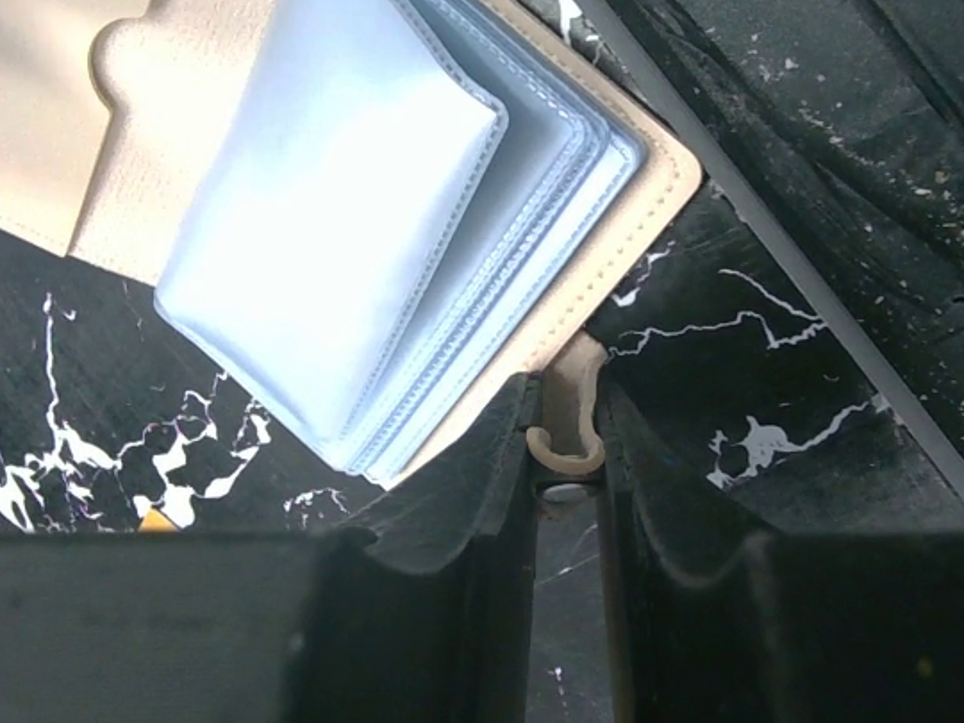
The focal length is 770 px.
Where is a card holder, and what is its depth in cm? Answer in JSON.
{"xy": [370, 204], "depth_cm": 13.5}
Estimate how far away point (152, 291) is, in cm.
18.7
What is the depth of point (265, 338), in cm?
15.9
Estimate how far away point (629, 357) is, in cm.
14.7
